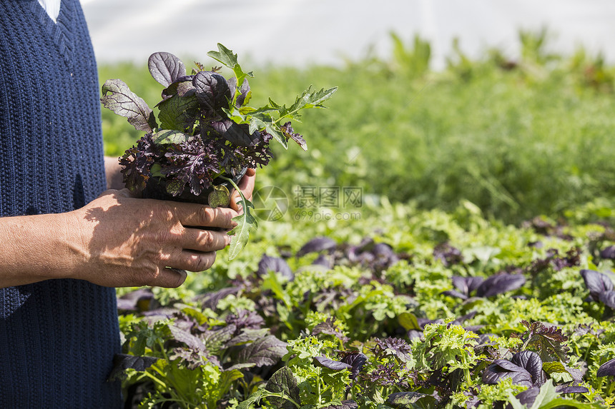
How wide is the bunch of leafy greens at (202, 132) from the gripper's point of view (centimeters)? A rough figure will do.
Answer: The bunch of leafy greens at (202, 132): about 23 centimeters.
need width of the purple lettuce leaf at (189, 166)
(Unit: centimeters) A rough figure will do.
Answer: I'd estimate 6 centimeters.
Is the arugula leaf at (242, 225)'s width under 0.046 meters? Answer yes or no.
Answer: Yes
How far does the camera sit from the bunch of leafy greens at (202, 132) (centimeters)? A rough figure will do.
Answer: That's 86 centimeters.
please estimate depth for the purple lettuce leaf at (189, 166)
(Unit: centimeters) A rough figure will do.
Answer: About 83 centimeters from the camera.
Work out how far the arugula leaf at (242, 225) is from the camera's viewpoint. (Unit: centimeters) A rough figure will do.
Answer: It's about 86 centimeters away.
